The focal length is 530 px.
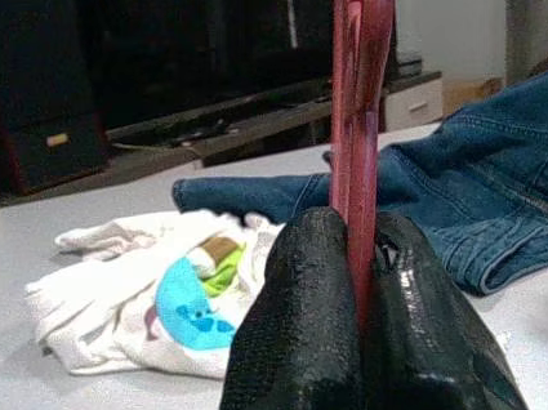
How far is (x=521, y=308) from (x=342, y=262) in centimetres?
33.1

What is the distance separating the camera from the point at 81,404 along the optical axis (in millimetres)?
339

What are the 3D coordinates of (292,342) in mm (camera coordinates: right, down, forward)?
(2, 16, 61)

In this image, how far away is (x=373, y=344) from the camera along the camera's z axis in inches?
2.68

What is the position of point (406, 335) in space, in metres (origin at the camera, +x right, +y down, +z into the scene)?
(0.016, 0.016, 0.062)

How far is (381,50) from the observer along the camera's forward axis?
2.65 inches

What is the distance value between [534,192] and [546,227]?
0.154ft

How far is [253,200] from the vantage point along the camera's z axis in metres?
0.480

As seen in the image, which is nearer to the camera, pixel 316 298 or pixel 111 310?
pixel 316 298

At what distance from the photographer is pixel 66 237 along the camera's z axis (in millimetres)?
597

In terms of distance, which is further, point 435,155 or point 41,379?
point 435,155

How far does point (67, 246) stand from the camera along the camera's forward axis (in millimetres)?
594

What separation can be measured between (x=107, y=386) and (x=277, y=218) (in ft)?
0.667

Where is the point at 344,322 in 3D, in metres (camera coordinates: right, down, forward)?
(0.009, 0.014, 0.064)

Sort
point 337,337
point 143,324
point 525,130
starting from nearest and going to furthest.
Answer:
point 337,337
point 143,324
point 525,130

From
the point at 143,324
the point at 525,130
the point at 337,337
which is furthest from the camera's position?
the point at 525,130

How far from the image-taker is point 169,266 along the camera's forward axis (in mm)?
398

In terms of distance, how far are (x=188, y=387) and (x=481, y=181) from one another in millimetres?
341

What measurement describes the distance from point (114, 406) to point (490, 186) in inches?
15.13

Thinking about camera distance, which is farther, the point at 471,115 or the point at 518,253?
the point at 471,115

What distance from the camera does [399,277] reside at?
0.228ft

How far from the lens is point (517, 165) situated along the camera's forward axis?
1.627 ft

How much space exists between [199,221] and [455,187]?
25.4cm
